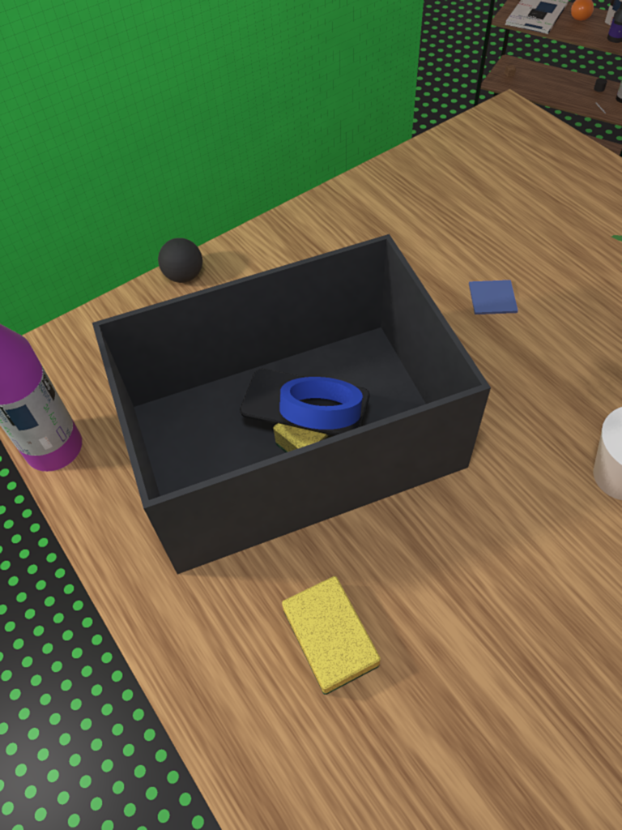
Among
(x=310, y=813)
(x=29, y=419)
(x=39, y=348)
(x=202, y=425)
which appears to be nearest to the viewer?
(x=310, y=813)

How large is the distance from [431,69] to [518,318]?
226.0 centimetres

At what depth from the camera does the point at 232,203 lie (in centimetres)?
149.6

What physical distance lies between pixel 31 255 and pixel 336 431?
2.437 feet

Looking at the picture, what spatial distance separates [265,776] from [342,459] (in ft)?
1.07

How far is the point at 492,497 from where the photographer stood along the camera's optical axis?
87.7 centimetres

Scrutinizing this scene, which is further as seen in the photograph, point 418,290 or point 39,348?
point 39,348

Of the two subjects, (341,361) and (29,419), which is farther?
(341,361)

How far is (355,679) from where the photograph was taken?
0.76 meters

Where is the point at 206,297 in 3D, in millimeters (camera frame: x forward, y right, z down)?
(862, -125, -141)

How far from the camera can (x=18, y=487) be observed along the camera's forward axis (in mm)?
1879

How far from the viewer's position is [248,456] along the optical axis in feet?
3.02

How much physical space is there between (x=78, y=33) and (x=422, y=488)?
2.789ft

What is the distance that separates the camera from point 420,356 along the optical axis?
36.01 inches

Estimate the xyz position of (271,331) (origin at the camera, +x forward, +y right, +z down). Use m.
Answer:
(0.952, -0.052, -0.112)

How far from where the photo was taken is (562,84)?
2.43 metres

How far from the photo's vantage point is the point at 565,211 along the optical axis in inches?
45.70
